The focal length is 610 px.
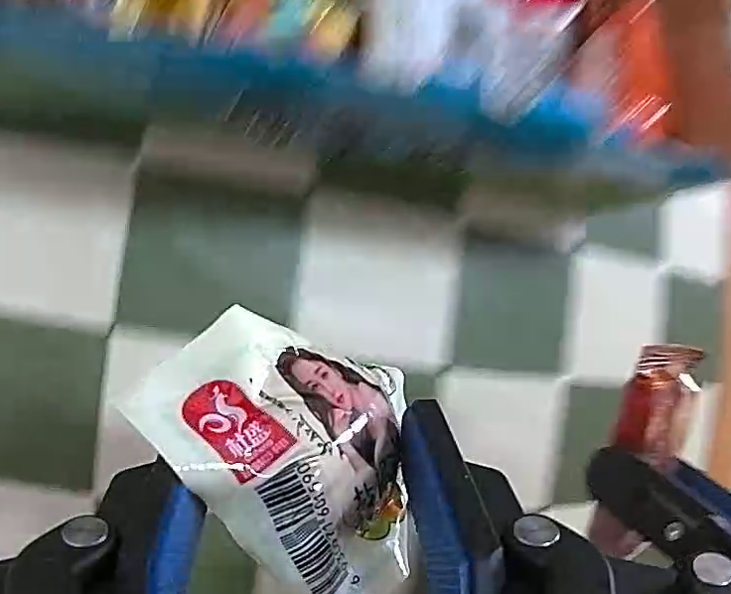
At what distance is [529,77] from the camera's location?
292 mm

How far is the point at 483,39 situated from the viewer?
27.4 centimetres

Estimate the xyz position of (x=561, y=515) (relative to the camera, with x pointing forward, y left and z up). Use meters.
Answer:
(0.334, -0.118, -0.130)

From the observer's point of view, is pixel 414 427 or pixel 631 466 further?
pixel 631 466

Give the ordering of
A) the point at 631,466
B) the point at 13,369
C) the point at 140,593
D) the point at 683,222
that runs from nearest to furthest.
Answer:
the point at 140,593, the point at 631,466, the point at 13,369, the point at 683,222

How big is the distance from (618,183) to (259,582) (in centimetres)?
26.0

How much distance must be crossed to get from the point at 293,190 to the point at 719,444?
1.194 feet

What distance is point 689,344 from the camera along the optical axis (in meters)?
0.380

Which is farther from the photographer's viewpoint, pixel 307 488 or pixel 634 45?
pixel 634 45

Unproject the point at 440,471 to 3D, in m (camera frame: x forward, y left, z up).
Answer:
(0.103, -0.013, -0.030)

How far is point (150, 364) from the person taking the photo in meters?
0.252

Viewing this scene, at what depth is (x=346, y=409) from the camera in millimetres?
114

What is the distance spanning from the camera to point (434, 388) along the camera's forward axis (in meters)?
0.303

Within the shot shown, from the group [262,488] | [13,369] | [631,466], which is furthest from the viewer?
[13,369]

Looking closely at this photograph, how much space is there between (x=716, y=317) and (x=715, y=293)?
0.017 meters

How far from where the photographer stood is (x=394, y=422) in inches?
4.75

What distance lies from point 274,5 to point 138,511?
225mm

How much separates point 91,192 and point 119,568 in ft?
0.671

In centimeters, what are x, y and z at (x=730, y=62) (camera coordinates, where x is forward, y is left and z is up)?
(25.0, -18.7, 11.2)

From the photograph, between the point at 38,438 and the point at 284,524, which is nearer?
the point at 284,524

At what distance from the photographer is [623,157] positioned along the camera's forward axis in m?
0.246

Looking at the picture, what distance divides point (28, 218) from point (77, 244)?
26mm

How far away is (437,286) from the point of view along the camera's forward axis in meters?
0.304
